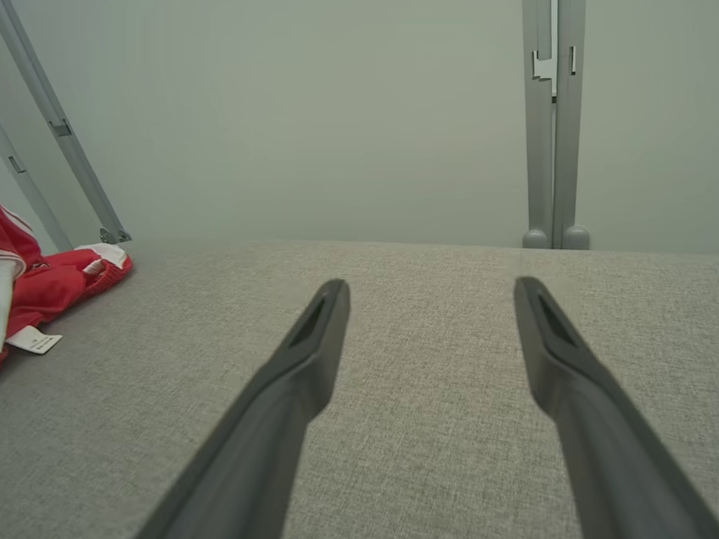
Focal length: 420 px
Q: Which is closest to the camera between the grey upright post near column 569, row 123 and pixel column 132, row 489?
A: pixel column 132, row 489
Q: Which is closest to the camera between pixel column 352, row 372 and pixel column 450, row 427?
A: pixel column 450, row 427
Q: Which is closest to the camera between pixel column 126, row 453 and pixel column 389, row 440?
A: pixel column 389, row 440
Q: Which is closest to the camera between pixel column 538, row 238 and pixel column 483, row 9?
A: pixel column 483, row 9
